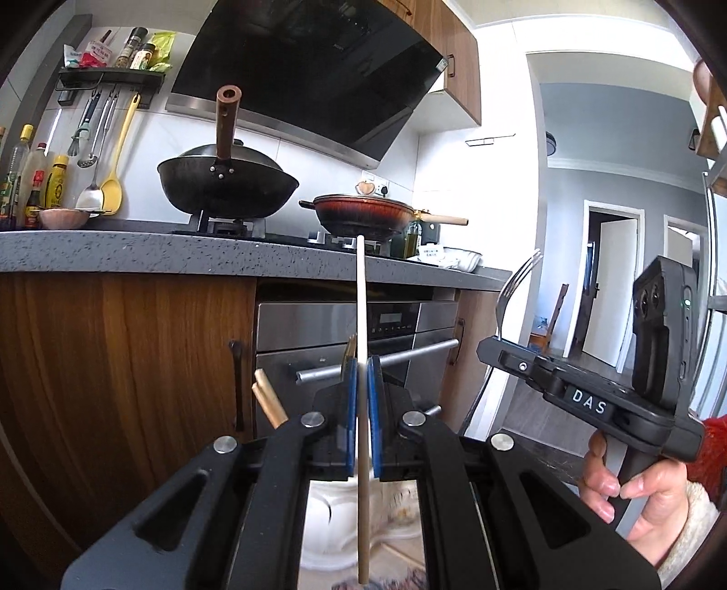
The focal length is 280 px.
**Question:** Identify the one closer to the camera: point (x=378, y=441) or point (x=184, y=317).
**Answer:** point (x=378, y=441)

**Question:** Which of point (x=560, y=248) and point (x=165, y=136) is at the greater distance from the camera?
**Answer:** point (x=560, y=248)

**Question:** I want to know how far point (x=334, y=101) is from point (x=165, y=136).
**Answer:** about 0.591 metres

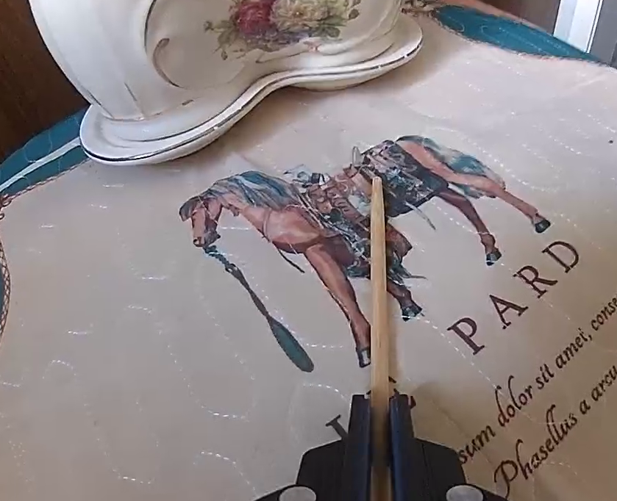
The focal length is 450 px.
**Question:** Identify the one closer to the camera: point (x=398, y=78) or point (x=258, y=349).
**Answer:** point (x=258, y=349)

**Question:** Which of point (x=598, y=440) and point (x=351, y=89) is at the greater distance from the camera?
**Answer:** point (x=351, y=89)

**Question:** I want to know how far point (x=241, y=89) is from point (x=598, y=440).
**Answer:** about 0.198 metres

